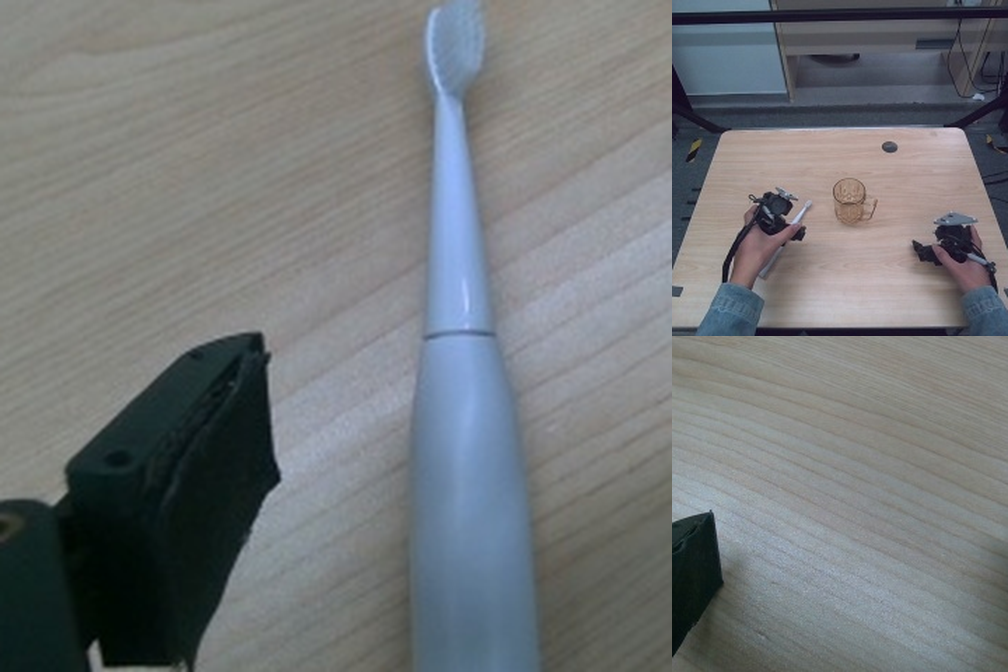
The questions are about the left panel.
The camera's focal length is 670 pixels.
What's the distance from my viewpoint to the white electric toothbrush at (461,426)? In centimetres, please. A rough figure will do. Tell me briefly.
13 centimeters, roughly.
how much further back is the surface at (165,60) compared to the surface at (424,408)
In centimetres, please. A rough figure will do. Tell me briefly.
About 5 centimeters further away.
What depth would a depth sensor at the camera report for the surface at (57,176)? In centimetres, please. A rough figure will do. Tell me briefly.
Somewhere near 19 centimeters.
